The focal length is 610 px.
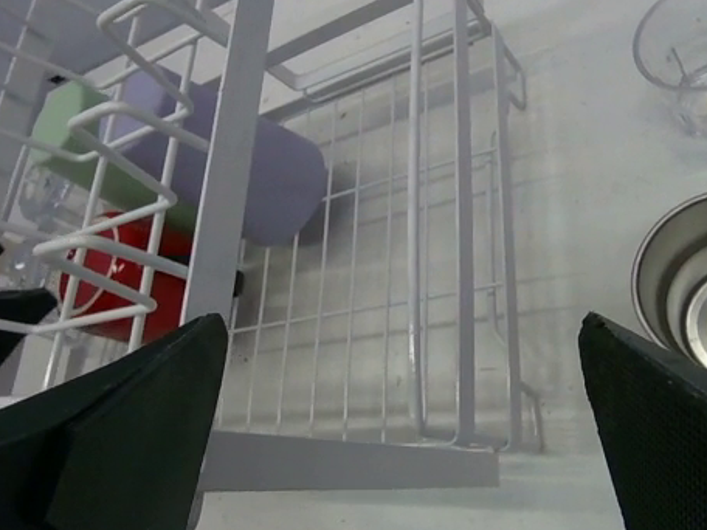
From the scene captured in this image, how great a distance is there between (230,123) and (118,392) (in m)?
0.10

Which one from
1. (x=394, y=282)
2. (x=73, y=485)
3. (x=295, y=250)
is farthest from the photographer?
(x=295, y=250)

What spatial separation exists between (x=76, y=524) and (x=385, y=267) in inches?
13.82

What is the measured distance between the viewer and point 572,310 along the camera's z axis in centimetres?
33.8

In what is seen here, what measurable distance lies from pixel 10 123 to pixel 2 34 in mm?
704

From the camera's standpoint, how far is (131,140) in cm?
34.3

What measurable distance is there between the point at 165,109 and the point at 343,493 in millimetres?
259

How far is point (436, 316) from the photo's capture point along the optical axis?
39.2 cm

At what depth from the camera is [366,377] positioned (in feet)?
1.35

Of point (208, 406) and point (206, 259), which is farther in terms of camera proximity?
point (206, 259)

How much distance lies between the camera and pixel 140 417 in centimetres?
10.5

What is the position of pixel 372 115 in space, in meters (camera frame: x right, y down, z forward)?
(0.016, -0.120, 0.485)

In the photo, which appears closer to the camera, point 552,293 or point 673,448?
point 673,448

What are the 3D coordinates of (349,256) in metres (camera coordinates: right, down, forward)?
(-0.002, -0.007, 0.454)

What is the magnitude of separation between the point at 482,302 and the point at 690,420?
0.29 m

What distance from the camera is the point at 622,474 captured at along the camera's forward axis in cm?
11.6

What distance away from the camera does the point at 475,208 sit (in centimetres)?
39.9

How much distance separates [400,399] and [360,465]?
196 mm

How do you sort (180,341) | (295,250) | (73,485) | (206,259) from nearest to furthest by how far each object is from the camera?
(73,485) → (180,341) → (206,259) → (295,250)

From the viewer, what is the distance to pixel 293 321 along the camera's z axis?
0.47m

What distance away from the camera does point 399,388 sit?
0.39 metres

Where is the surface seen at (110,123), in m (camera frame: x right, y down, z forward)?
(-0.139, -0.082, 0.358)

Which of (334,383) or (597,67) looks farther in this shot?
(334,383)
